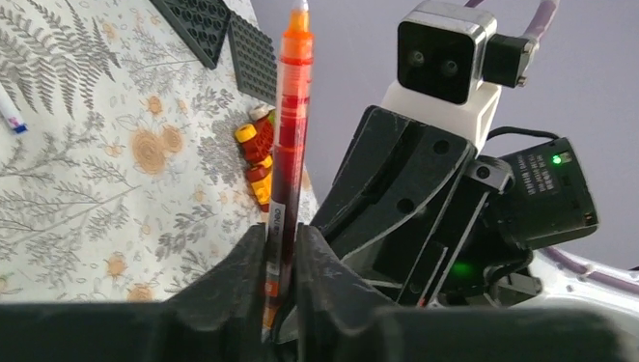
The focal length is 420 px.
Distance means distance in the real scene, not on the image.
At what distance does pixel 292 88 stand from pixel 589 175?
70.1 centimetres

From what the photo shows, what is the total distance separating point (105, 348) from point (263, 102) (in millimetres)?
642

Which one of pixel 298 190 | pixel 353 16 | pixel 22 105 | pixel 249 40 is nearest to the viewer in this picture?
pixel 298 190

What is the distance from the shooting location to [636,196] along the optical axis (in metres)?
0.67

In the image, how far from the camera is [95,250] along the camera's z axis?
12.28 inches

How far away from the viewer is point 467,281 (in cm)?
30.1

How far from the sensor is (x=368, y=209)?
7.40 inches

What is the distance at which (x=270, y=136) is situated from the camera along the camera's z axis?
58.2 cm

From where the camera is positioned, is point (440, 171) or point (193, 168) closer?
point (440, 171)

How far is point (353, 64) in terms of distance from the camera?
73.3 centimetres

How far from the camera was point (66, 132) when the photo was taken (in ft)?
1.03

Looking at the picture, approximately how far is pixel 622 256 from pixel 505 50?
65.5cm

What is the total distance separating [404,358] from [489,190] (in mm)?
189

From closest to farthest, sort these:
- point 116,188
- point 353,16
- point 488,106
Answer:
point 488,106
point 116,188
point 353,16

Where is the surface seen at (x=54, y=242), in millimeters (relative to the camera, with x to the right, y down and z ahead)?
(-190, 44, 282)

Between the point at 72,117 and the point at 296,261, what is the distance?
28.8 centimetres

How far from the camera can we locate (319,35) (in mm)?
737

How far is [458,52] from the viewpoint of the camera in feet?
0.66

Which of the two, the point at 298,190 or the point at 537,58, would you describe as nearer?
the point at 298,190

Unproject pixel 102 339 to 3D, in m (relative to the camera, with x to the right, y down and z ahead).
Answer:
(-0.017, 0.012, 0.031)

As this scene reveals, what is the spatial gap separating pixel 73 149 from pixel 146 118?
9.5 cm

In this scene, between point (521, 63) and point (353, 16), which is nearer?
point (521, 63)

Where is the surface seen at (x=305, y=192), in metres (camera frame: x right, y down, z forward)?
(-0.026, 0.020, 0.724)
